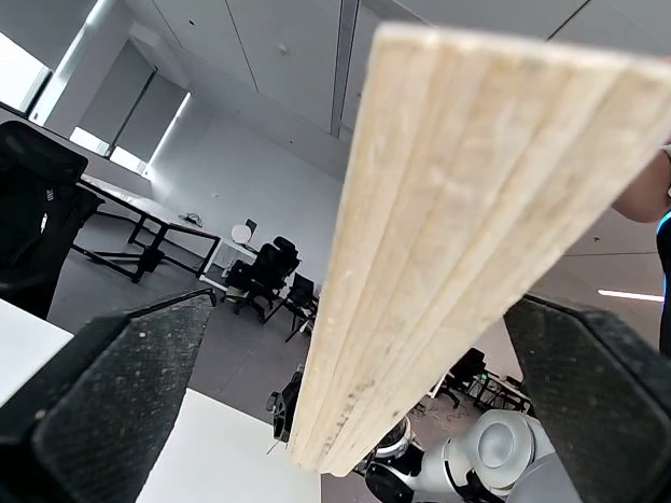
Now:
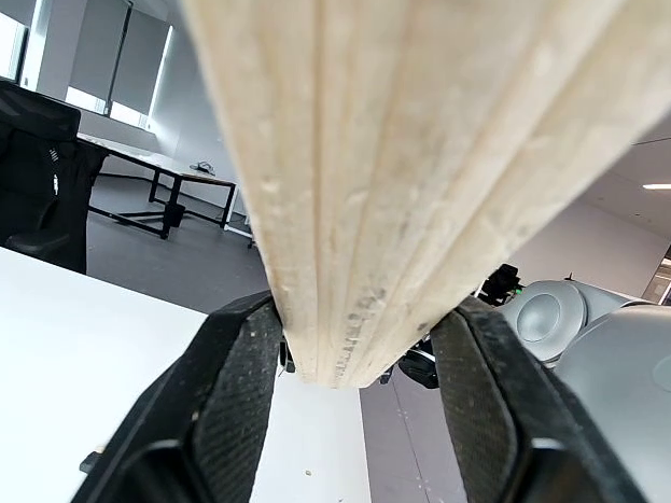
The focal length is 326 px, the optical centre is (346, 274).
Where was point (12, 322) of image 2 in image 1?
out of view
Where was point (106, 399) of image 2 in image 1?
hidden
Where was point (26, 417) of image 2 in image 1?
out of view
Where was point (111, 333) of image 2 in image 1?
hidden
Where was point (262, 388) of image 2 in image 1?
on the gripper
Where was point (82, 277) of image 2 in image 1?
[55, 328]
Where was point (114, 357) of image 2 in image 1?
hidden
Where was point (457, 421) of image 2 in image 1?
on the gripper
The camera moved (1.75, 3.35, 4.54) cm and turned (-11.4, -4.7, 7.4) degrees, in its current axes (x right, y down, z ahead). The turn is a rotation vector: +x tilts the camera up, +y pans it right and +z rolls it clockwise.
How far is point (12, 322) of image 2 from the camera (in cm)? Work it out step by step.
Same point in image 1: out of view, so can't triangulate
Depth by eye ≈ 43.5 cm
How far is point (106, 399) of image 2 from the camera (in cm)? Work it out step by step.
Same point in image 1: hidden, so can't triangulate
Depth by eye ≈ 38.1 cm
